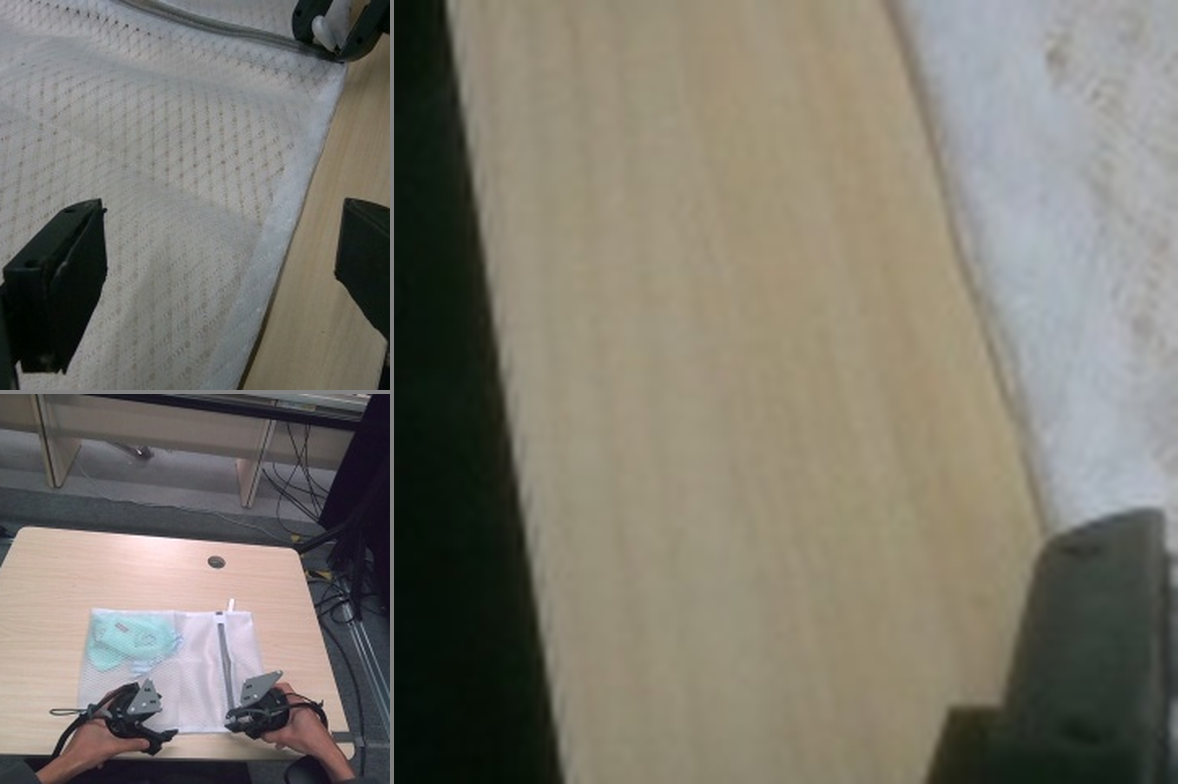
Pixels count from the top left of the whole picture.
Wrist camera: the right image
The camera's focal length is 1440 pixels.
Q: Compared to the surface at (1142,708), how much farther from the lens is the surface at (1122,187) (centimeters)? Reply in plain English.
A: Roughly 5.8 centimeters.
Q: Could you estimate how far the surface at (845,332) is from the camera (centimeters)? Reply in plain English.
A: The depth is 13.8 centimeters.
Q: For this image, determine the depth of the surface at (891,180). Measure in centimeters. Reply in plain English.
A: Estimated at 14.2 centimeters.
Q: Camera-to-surface at (1102,556) range (centimeters)? Reply in plain English.
A: It's roughly 8.9 centimeters from the lens.
Q: 10 centimeters — is the surface at (957,95) closer than that to the camera? (yes/no)
A: No
